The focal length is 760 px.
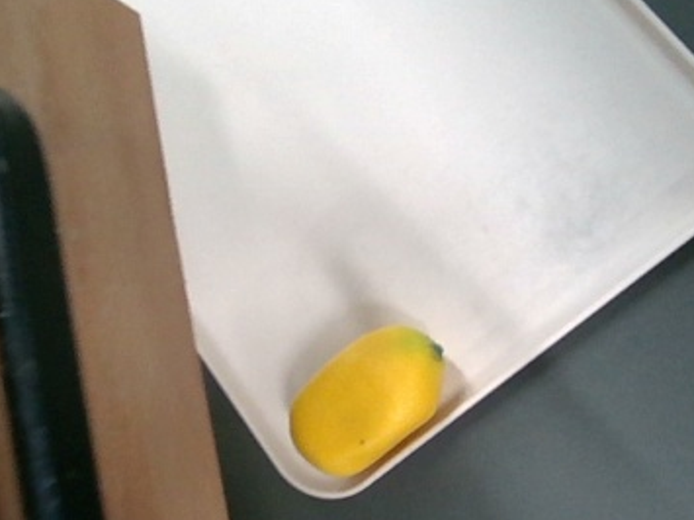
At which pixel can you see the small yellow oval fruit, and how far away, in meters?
(368, 397), 0.324 meters

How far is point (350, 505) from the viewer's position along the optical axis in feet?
1.23

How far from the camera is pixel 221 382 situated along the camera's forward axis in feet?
1.29

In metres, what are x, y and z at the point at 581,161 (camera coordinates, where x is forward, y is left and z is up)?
(0.343, -0.105, 0.044)

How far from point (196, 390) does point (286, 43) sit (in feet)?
0.78

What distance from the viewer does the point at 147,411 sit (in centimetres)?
19.4

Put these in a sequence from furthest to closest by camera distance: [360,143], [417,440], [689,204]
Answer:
[360,143] → [417,440] → [689,204]

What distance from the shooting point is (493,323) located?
1.153 ft

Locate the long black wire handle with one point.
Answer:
[36, 438]

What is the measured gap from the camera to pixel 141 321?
20.3cm

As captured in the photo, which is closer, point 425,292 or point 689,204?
point 689,204

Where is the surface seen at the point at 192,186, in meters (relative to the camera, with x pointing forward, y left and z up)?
(0.417, 0.084, 0.039)

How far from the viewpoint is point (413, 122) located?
37.4cm

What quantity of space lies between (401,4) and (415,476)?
0.23m

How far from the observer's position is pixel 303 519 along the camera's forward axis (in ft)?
1.25

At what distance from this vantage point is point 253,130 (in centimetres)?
40.6

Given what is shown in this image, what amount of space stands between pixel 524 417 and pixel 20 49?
25.8cm

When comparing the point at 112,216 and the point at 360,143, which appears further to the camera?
the point at 360,143

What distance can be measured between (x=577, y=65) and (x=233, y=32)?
0.590ft
